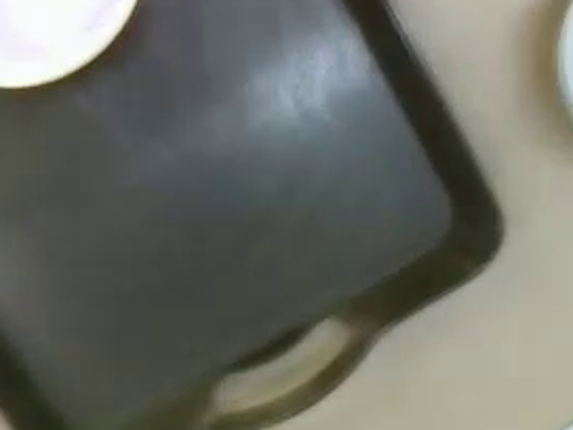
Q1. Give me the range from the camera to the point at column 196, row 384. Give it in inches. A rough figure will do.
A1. About 16 inches

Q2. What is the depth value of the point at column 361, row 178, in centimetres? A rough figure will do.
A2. About 41 centimetres

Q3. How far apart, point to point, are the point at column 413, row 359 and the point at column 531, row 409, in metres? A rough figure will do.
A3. About 0.09 metres

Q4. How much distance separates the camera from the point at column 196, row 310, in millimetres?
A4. About 409 millimetres

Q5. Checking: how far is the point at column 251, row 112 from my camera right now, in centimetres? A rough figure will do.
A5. About 39 centimetres

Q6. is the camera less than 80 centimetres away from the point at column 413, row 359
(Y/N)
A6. Y

